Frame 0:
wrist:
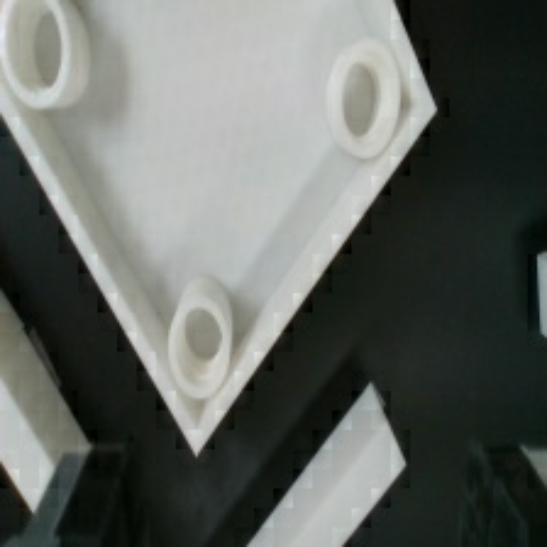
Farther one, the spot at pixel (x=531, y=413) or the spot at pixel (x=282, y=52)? The spot at pixel (x=531, y=413)
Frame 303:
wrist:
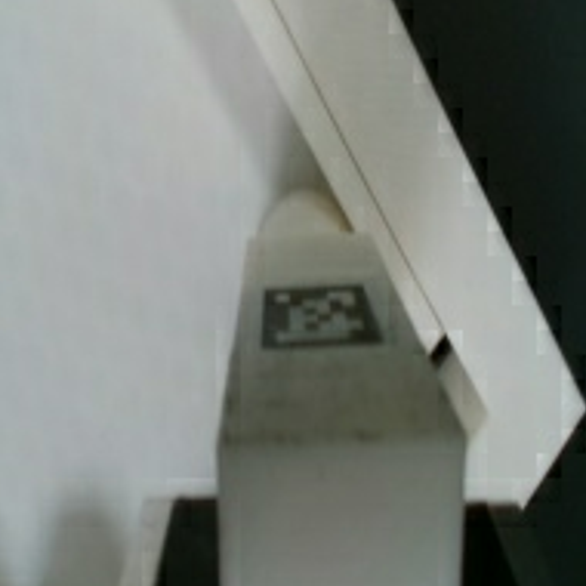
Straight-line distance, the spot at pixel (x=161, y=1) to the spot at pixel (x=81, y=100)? 2.9 cm
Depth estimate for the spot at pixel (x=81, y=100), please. 14.1 cm
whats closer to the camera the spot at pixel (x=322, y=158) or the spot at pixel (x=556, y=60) The spot at pixel (x=322, y=158)
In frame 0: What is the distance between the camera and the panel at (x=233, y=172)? 22.2 cm
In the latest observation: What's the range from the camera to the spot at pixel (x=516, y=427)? 13.2 cm
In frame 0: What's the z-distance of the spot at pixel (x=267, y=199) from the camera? 22.5 cm
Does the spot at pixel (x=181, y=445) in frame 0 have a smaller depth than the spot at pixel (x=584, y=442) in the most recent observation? No
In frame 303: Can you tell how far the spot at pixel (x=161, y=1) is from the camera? 13.7 cm
